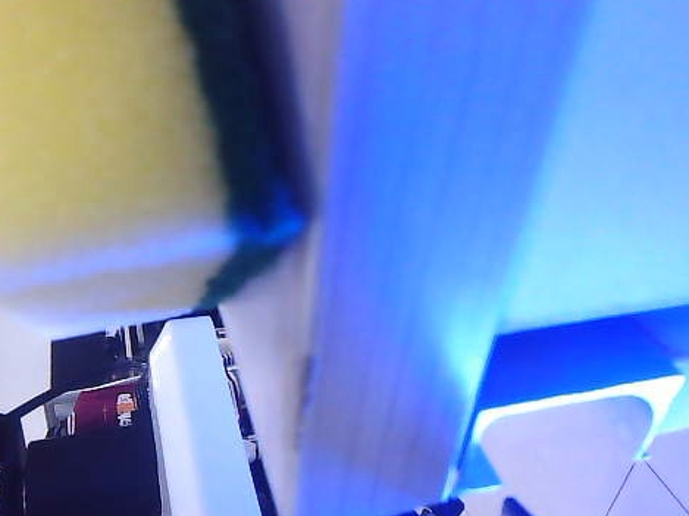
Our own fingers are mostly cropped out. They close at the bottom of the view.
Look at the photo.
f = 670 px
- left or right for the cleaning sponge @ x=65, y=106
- Left
